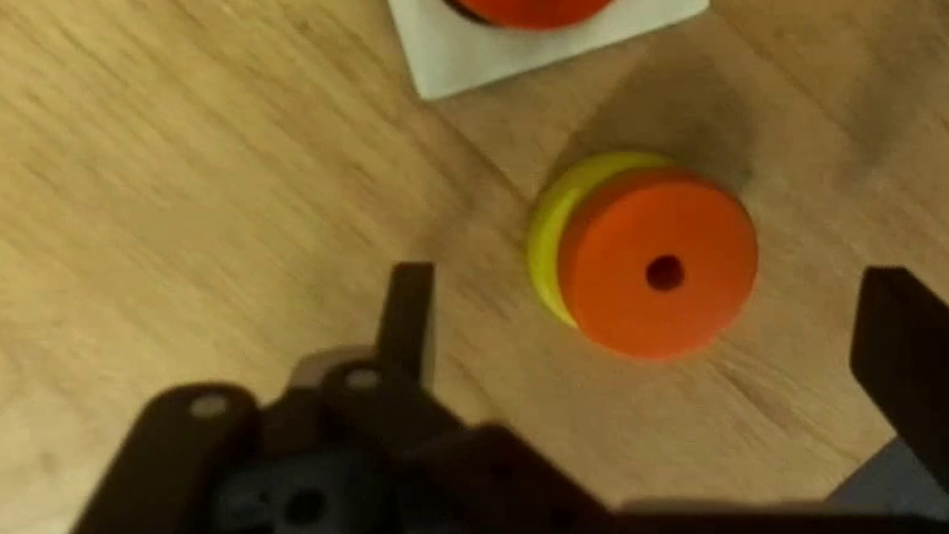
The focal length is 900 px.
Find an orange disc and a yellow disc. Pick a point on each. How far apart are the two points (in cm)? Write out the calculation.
Orange disc: pixel (661, 238), depth ≈ 15.8 cm
Yellow disc: pixel (603, 167), depth ≈ 16.7 cm
Gap across the image ≈ 1.6 cm
Depth gap = 16.7 − 15.8 = 0.9 cm
Distance = √(gap across the image² + depth gap²) = √(1.6² + 0.9²) = 1.8 cm
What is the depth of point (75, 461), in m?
0.177
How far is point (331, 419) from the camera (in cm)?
11.4
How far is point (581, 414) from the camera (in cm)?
19.2
